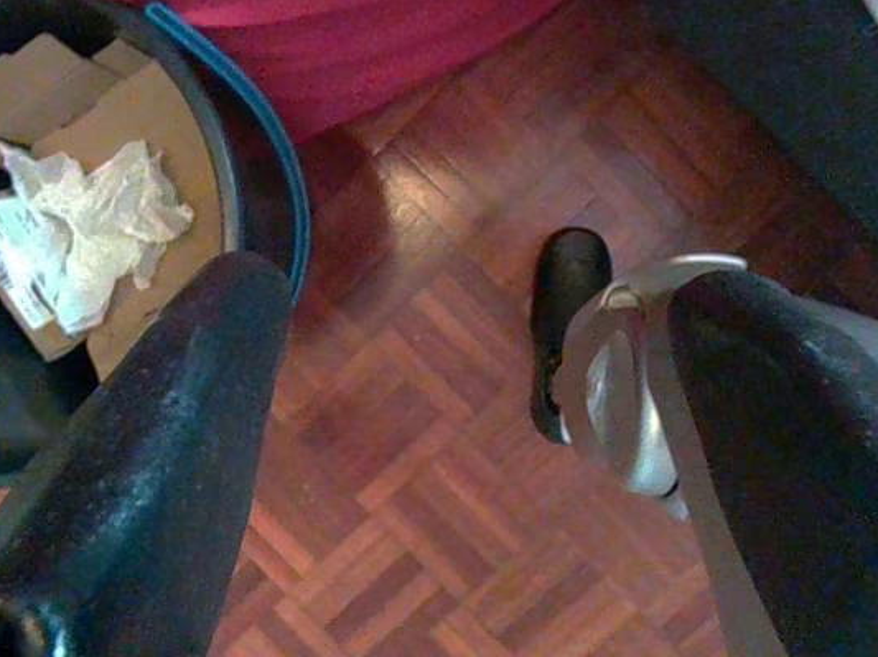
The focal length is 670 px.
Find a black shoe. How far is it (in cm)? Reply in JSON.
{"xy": [574, 269], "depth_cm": 60.3}
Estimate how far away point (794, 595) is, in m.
0.069
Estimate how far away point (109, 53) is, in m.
0.427
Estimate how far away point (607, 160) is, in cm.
61.5
